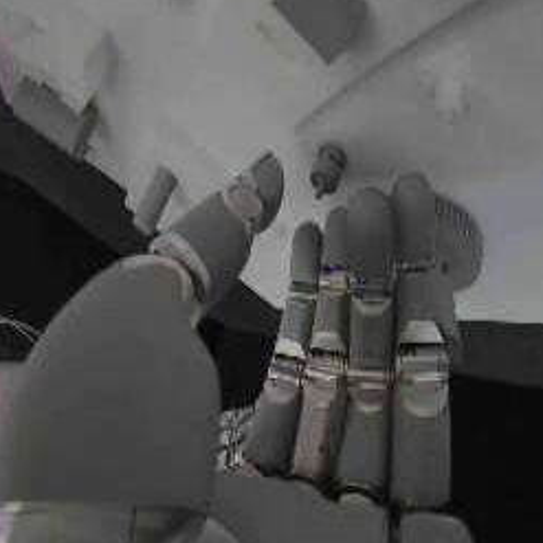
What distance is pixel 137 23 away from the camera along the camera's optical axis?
114 mm

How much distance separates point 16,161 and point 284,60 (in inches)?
20.44

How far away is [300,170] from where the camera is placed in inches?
6.31

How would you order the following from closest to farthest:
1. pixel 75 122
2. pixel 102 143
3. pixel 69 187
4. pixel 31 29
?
pixel 31 29
pixel 75 122
pixel 102 143
pixel 69 187

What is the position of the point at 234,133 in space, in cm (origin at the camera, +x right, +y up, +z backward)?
(-1.9, 5.9, -15.4)

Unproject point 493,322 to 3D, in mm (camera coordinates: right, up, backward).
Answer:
(161, -25, -183)

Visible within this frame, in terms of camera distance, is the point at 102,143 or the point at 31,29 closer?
the point at 31,29

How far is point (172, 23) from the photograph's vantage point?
111 millimetres

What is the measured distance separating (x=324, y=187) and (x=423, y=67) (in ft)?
0.199

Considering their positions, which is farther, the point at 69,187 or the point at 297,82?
the point at 69,187

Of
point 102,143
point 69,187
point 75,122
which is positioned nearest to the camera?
point 75,122

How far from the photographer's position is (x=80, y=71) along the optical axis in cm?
12.3

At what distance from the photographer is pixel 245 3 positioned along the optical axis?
88mm

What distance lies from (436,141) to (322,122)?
49mm

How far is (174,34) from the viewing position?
0.379ft

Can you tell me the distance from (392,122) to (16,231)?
86.1 cm

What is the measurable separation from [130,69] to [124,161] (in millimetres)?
107

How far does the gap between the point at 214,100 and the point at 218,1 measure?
0.053 metres

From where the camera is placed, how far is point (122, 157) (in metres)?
0.228

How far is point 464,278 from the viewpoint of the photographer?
0.139 metres

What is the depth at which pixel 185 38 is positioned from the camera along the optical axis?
4.56 inches

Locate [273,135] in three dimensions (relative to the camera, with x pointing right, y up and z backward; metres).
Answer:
(0.002, 0.055, -0.145)
